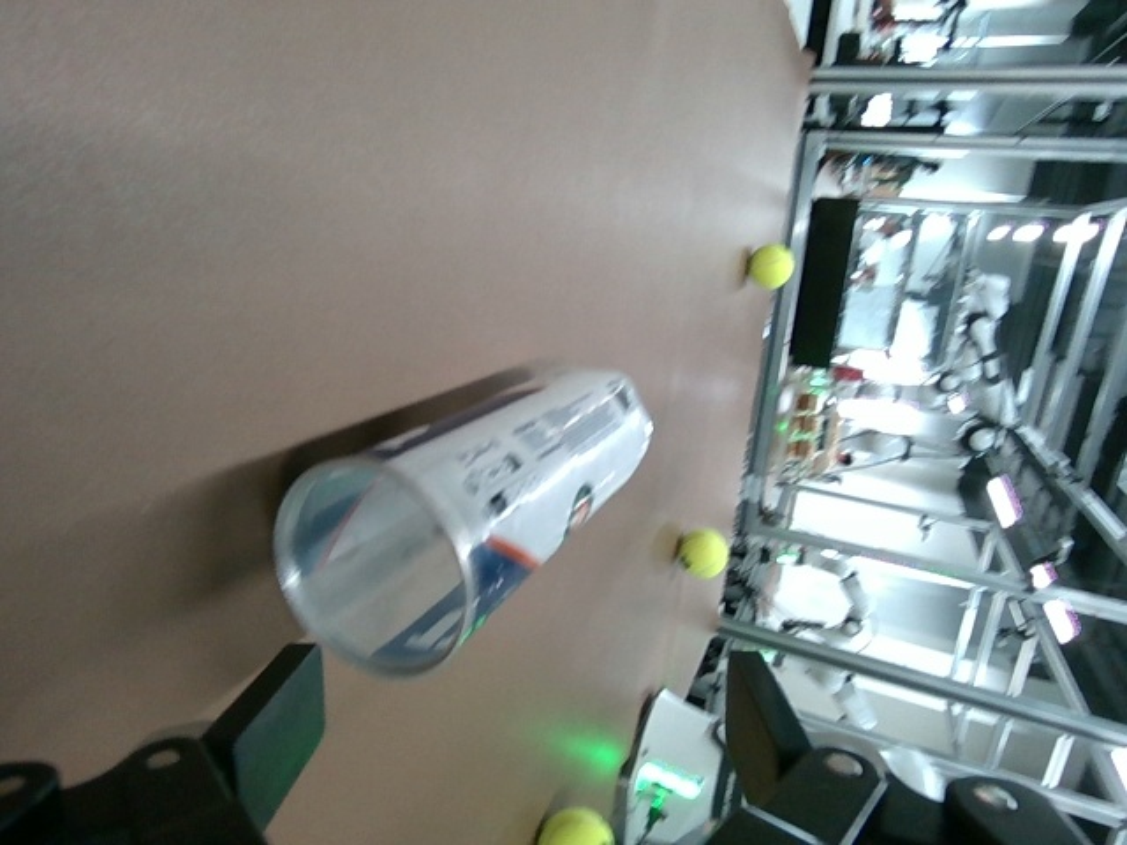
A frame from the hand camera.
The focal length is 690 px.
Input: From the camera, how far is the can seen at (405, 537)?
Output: That's 242 mm.
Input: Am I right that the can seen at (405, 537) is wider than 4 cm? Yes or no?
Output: yes
